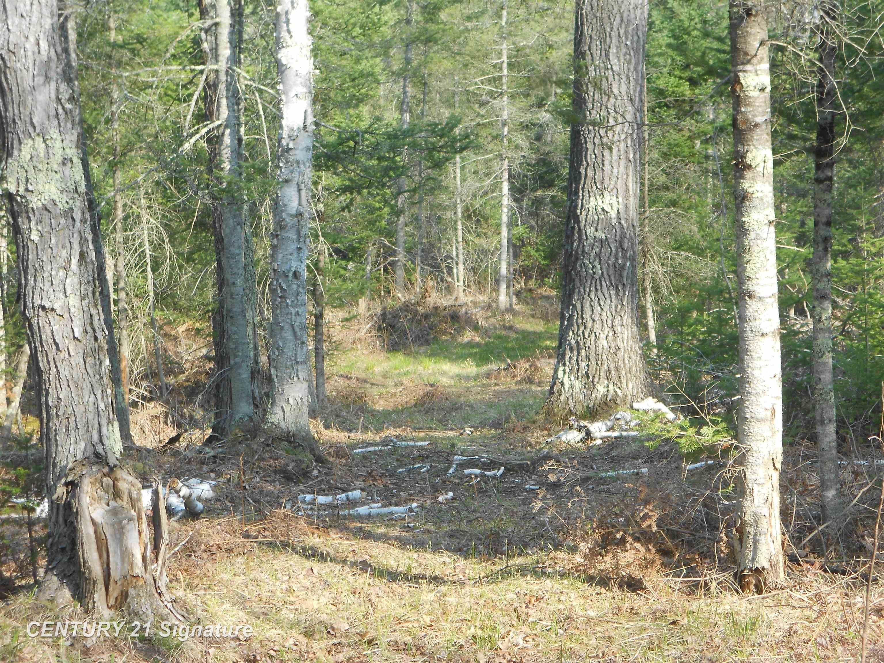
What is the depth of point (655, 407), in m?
17.135
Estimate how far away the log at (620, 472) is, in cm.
1440.0
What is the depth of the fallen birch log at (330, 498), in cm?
1290.0
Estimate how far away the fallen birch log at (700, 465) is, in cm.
1460.0
